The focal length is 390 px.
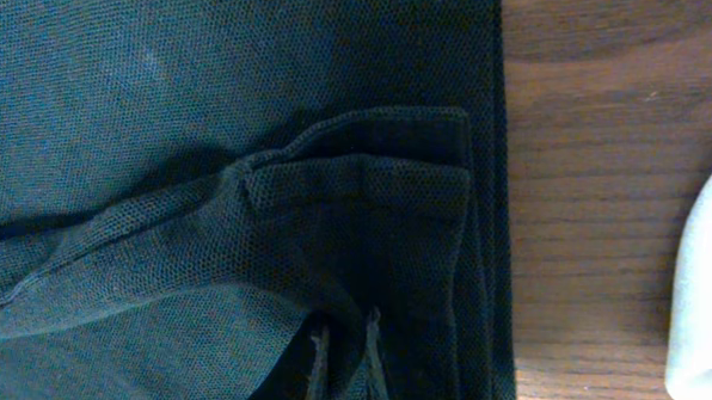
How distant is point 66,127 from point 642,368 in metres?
0.150

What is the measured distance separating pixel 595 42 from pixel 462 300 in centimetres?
5.8

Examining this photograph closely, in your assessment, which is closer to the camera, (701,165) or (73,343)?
(701,165)

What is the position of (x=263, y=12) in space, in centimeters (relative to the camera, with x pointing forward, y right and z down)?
(8.0, -1.9, -3.9)

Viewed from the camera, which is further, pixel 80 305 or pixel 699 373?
pixel 80 305

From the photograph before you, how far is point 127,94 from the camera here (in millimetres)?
90

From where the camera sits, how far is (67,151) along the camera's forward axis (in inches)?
3.82

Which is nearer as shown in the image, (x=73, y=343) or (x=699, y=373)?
(x=699, y=373)

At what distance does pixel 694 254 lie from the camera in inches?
3.03

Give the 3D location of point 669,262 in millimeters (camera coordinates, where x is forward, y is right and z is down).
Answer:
(82, 66, 13)

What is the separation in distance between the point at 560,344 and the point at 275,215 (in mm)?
73

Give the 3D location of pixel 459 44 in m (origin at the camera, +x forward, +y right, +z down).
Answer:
(0.076, 0.020, -0.031)

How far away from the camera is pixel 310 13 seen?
7.9 cm

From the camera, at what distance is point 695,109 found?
0.074 meters

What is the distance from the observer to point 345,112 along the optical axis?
8.3 cm

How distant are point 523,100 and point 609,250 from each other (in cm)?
3.7

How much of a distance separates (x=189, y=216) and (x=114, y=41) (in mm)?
43

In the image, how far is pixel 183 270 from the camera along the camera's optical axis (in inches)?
3.59

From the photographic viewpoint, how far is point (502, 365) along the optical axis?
0.304ft

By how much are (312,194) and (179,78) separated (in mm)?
40

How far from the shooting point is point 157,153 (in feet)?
0.306
